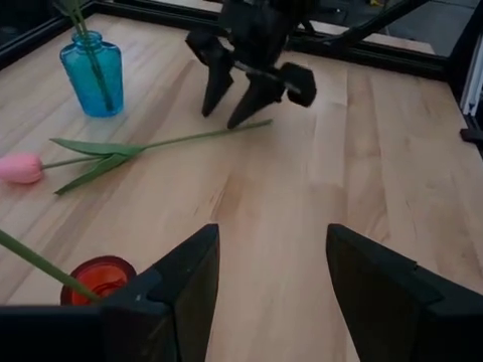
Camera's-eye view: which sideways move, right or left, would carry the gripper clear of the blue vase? right
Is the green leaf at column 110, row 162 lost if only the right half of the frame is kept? yes
